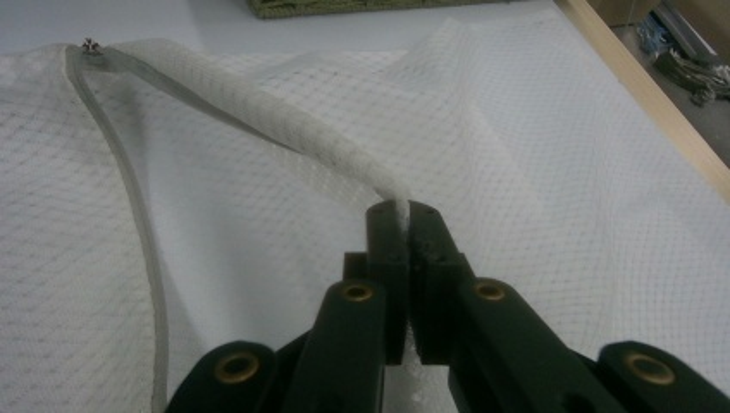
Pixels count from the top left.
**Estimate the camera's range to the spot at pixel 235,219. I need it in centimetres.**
Close to 18.3 centimetres.

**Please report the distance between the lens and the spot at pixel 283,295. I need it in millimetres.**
About 173 millimetres from the camera.

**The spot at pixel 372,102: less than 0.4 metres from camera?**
yep

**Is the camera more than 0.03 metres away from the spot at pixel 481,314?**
yep

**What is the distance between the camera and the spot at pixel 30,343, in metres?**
The spot at pixel 30,343 sits about 0.143 metres away.

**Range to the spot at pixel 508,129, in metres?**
It's 0.259 metres away.

